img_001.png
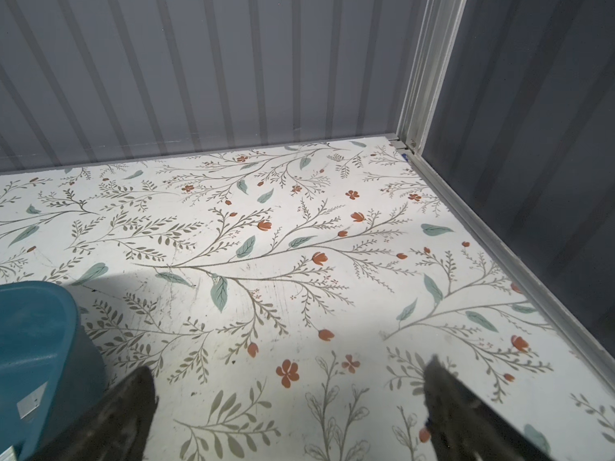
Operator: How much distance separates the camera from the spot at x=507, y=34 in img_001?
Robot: Along the camera's viewing axis, the spot at x=507, y=34 in img_001 is 31.5 centimetres out.
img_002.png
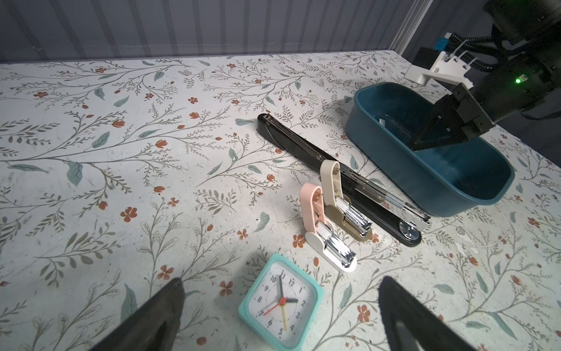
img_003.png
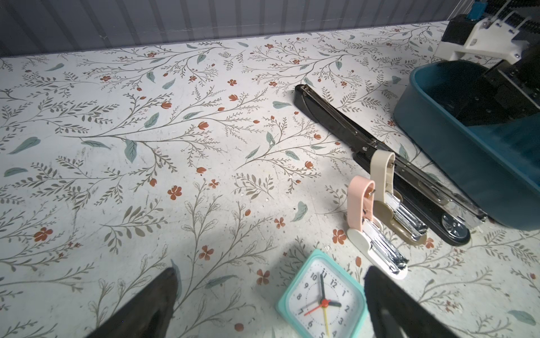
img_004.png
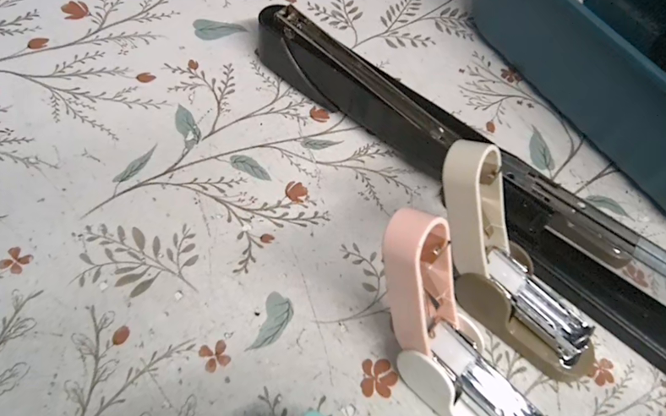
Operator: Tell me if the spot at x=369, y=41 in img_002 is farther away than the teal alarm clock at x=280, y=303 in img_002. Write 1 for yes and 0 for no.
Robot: 1
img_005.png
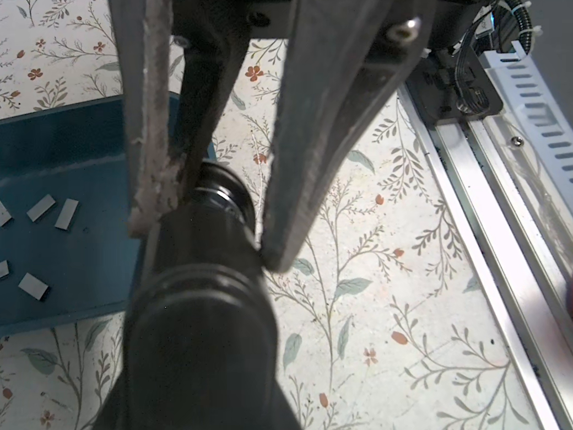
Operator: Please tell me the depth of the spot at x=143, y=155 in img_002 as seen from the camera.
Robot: The image puts the spot at x=143, y=155 in img_002 at a depth of 27.0 centimetres.
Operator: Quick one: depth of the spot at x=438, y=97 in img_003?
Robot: The camera is separated from the spot at x=438, y=97 in img_003 by 34.8 centimetres.
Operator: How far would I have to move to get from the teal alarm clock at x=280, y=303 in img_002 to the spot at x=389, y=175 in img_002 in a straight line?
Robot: Measured in 3D, the distance from the teal alarm clock at x=280, y=303 in img_002 to the spot at x=389, y=175 in img_002 is 25.1 centimetres.
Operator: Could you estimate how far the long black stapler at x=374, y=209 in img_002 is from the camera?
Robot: The range from the camera to the long black stapler at x=374, y=209 in img_002 is 27.4 centimetres.
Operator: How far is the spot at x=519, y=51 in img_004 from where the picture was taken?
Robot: Seen from the camera, the spot at x=519, y=51 in img_004 lies at a depth of 35.6 centimetres.
